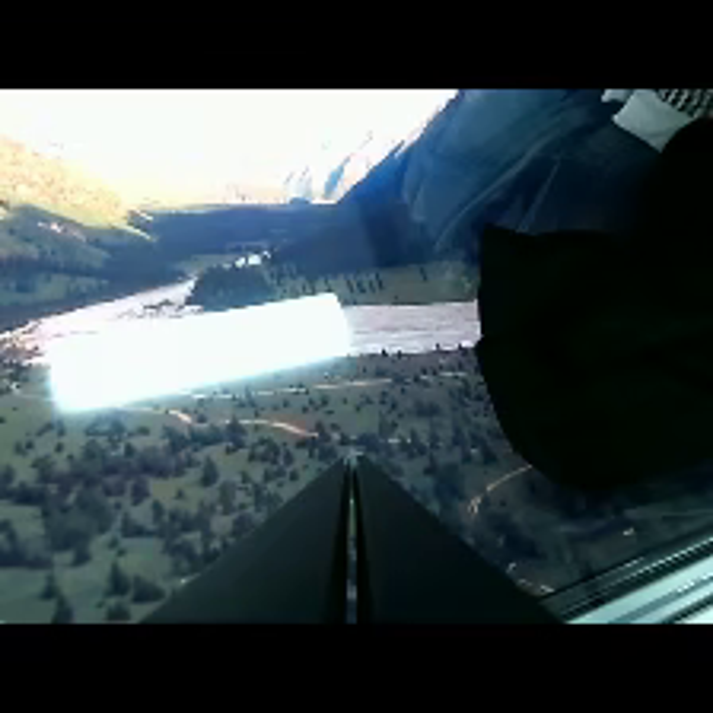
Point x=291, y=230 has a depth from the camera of 71 cm.
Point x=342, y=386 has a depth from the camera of 67 cm.
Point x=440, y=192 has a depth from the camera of 79 cm.
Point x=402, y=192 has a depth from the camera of 77 cm.
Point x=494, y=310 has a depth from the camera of 73 cm.
